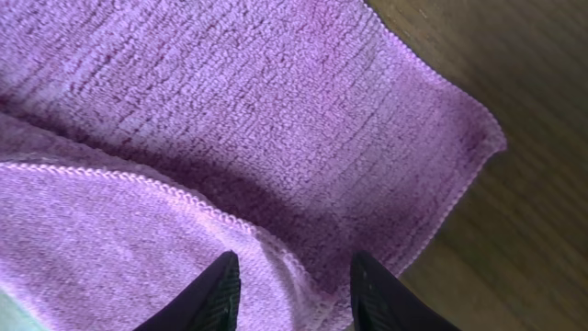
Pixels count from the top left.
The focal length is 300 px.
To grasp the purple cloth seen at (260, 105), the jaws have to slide left.
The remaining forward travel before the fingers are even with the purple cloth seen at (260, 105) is 2 in.
